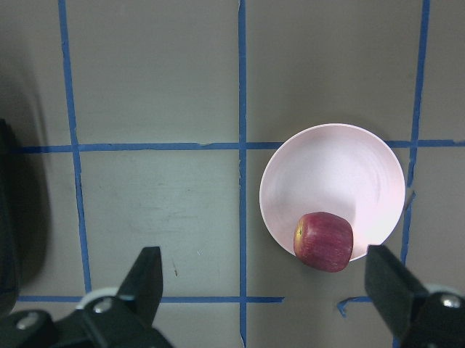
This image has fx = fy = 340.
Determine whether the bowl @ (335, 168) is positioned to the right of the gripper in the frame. yes
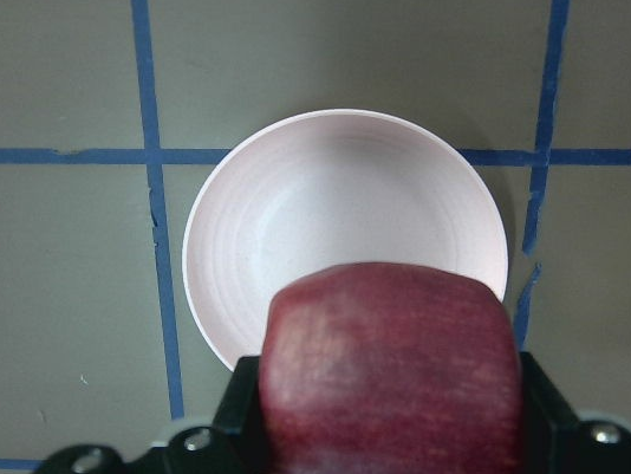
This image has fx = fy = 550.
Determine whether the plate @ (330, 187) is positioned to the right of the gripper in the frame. no
